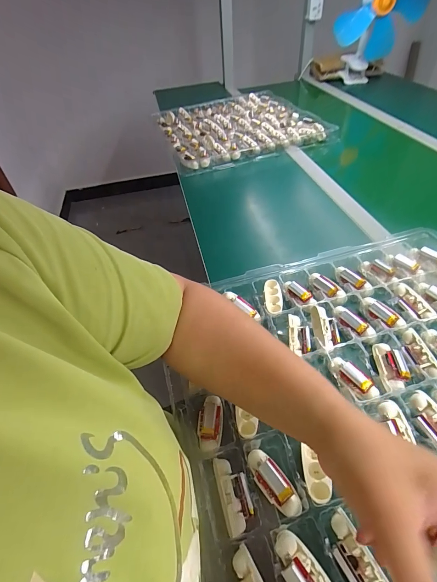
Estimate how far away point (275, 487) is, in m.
0.285
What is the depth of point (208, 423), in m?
0.327
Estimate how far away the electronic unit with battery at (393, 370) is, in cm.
36.4
